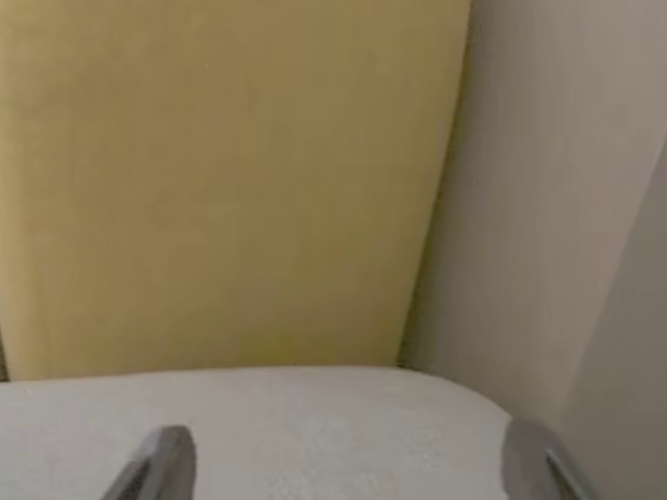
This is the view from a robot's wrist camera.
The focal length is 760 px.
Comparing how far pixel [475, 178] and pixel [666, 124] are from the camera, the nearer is pixel [666, 124].
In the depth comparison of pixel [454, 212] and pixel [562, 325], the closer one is pixel [562, 325].
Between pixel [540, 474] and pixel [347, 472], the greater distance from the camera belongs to pixel [347, 472].
